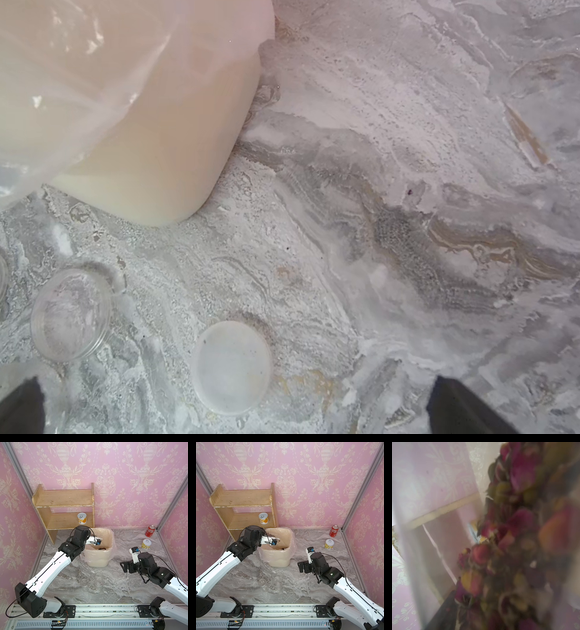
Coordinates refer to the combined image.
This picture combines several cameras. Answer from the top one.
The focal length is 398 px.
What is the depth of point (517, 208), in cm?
26.7
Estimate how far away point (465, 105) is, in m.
0.300
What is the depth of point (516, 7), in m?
0.317
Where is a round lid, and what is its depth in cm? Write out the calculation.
Position in the image: (233, 368)
Edges: (191, 354), (270, 381)
Size in pixels = sqrt((270 - 191)^2 + (381 - 354)^2) = 83 px
Physical size: about 5.8 cm
Distance from the camera = focal length * physical size / size in pixels = 398 * 5.8 / 83 = 27.8 cm
